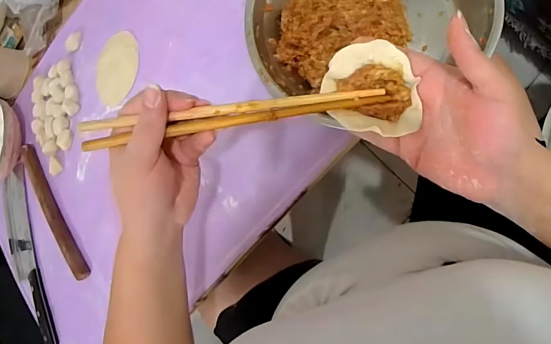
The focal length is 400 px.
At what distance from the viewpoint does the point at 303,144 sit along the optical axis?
0.426 m

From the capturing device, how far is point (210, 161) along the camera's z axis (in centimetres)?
46.2

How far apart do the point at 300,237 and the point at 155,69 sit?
59.1 centimetres

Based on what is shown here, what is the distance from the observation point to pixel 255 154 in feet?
1.441

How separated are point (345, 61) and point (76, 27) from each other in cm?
50.6

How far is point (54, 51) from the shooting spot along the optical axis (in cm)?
58.4

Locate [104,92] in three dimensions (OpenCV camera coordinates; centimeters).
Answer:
(-25.6, -10.5, 53.9)

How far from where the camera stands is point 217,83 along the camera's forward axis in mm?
474

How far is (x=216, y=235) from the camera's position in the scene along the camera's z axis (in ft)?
1.484

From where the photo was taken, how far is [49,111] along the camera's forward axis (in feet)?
1.834

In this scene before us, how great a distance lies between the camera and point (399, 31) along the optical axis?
1.214 ft

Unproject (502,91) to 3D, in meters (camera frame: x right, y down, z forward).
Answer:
(0.134, -0.047, 0.207)

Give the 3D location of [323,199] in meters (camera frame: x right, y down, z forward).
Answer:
(0.114, 0.065, 0.948)

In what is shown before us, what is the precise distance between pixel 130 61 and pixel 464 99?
450mm

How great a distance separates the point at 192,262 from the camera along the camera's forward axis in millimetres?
468
